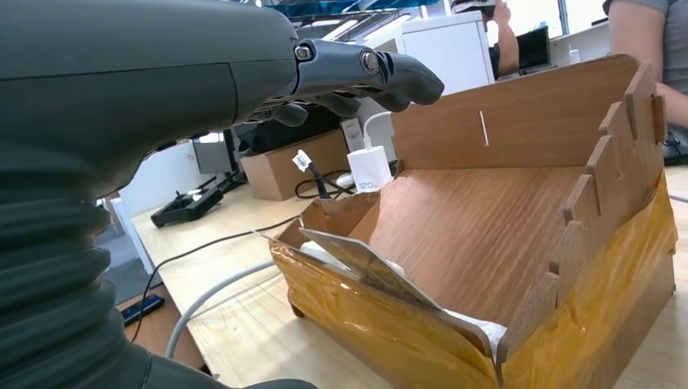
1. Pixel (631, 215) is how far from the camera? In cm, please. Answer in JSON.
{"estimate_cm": 16.8}
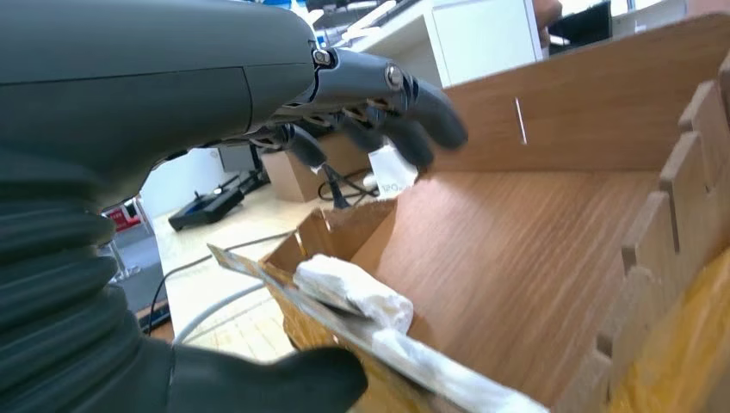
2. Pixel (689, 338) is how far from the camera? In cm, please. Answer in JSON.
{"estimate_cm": 11.2}
